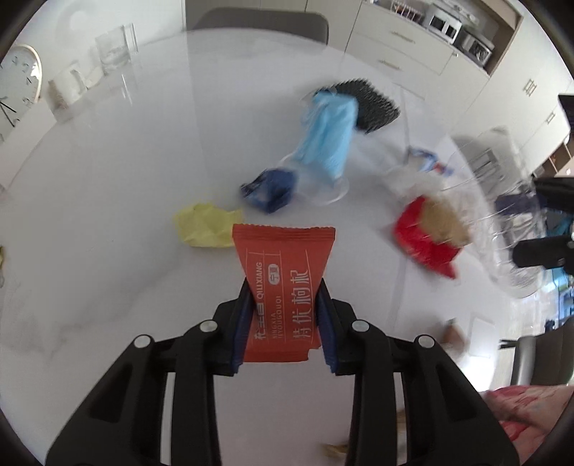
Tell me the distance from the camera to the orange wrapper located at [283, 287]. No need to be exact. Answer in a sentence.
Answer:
From where the picture was taken, the orange wrapper located at [283, 287] is about 10 cm away.
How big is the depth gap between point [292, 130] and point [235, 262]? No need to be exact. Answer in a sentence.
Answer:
Point [292, 130] is more remote from the camera than point [235, 262] by 8 cm.
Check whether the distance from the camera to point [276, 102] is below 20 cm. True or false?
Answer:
False.
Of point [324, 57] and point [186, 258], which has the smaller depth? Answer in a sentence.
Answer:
Of point [324, 57] and point [186, 258], the one in front from the camera's view is point [186, 258].
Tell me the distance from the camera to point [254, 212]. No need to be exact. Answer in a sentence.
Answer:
The distance between the lens and point [254, 212] is 20 cm.
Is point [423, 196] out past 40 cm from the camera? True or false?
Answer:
False.
